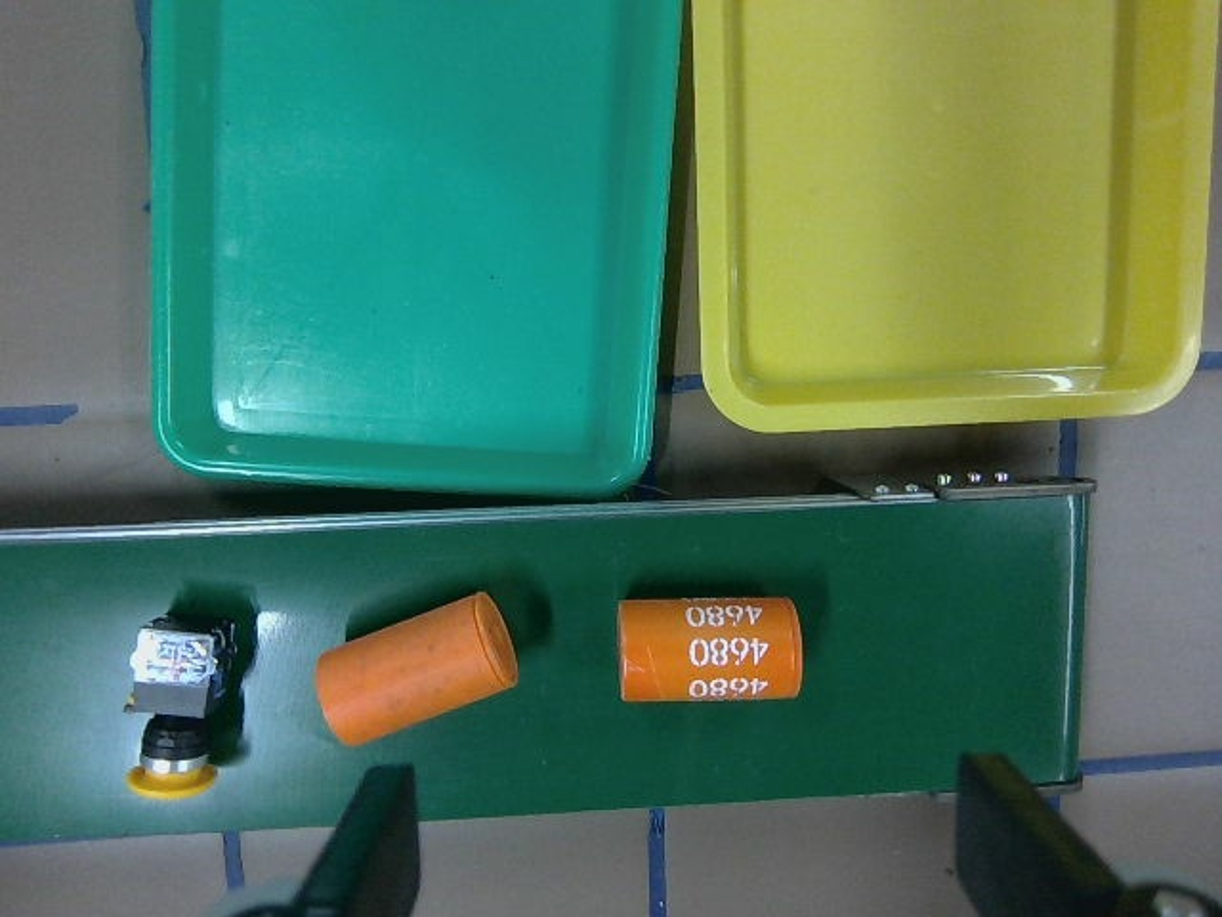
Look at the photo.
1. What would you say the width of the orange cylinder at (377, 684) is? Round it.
4 cm
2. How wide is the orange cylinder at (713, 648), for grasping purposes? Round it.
5 cm
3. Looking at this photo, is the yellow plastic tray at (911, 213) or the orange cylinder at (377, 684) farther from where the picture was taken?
the yellow plastic tray
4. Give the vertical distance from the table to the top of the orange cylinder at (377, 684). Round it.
10 cm
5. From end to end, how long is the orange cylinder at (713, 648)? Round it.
8 cm
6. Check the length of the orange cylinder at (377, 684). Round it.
9 cm
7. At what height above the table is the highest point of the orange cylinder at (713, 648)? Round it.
10 cm
